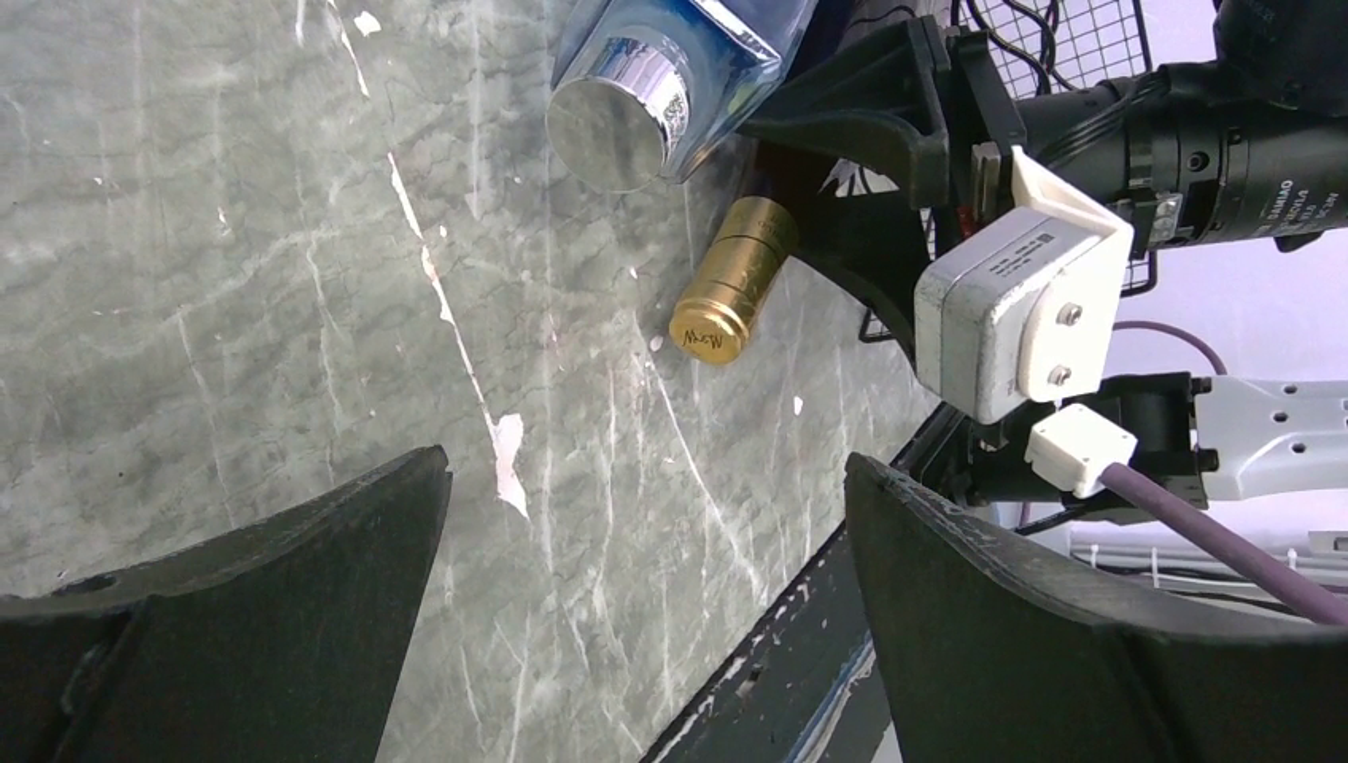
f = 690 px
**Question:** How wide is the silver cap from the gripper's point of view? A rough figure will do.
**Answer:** The silver cap is approximately 40 millimeters in width.

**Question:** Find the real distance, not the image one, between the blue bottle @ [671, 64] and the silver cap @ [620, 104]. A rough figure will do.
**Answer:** A string stretched from the blue bottle @ [671, 64] to the silver cap @ [620, 104] would measure 20 millimeters.

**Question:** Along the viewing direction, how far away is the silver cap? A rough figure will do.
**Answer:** From the lens, the silver cap is about 177 millimeters away.

